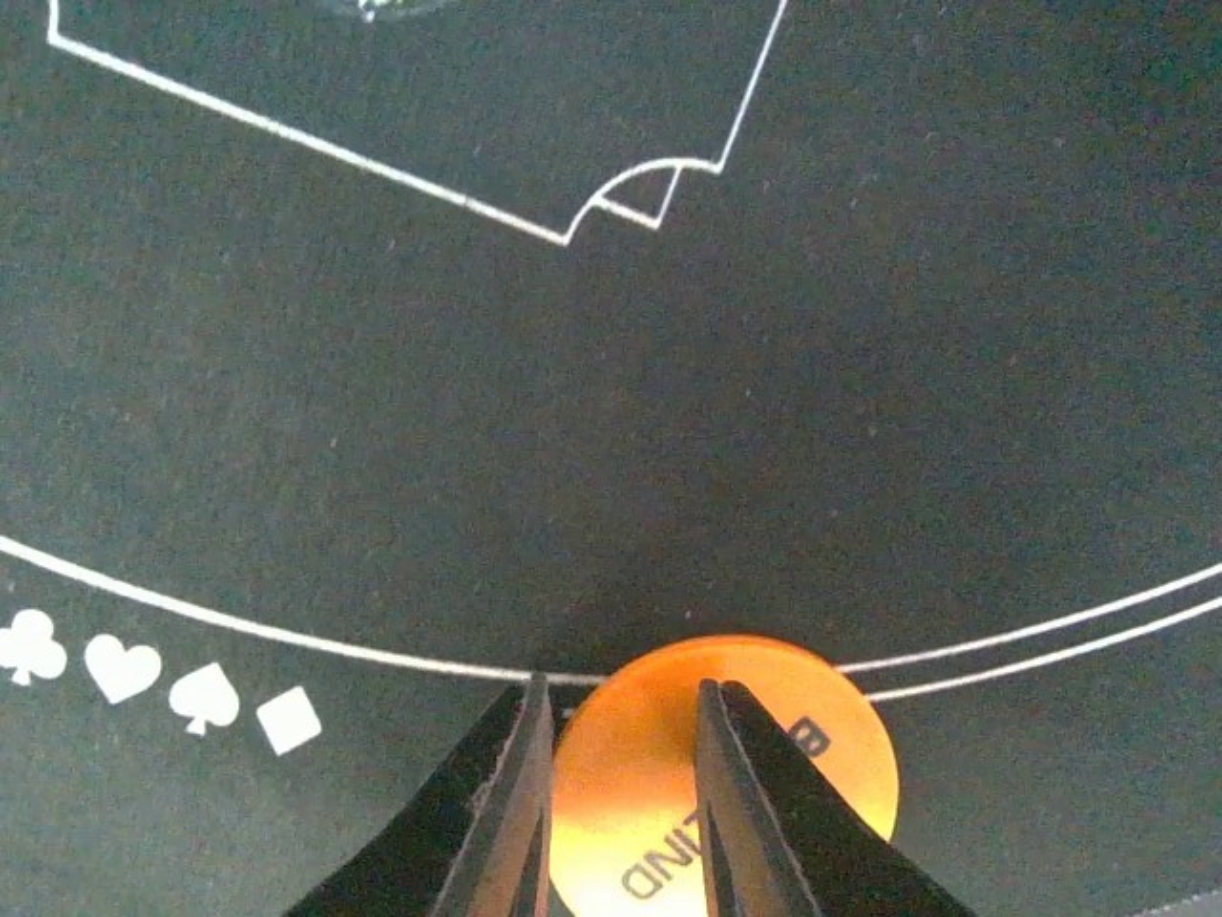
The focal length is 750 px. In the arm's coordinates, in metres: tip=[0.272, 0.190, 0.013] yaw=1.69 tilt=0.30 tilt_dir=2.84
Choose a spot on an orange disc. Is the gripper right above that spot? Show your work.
Orange disc: at (625, 831)
Spot straight below the gripper: (624, 718)
Error right in the picture ≈ 0.000 m
Error up in the picture ≈ -0.017 m
Picture right, in the arm's axes = (cos(yaw), sin(yaw)) = (cos(1.69), sin(1.69)) = (-0.119, 0.993)
Picture up, in the arm's axes = (-sin(yaw), cos(yaw)) = (-0.993, -0.119)
Move = error right * picture right + error up * picture up = 0.000 * (-0.119, 0.993) + (-0.017) * (-0.993, -0.119) = (0.017, 0.002) m
New position = tip + move = (0.272, 0.190) + (0.017, 0.002) = (0.289, 0.192) m
Length of the move = sqrt(0.017^2 + 0.002^2) = 0.017 m
Lined up (within 0.02 m)? 0.017 < 0.02, so yes
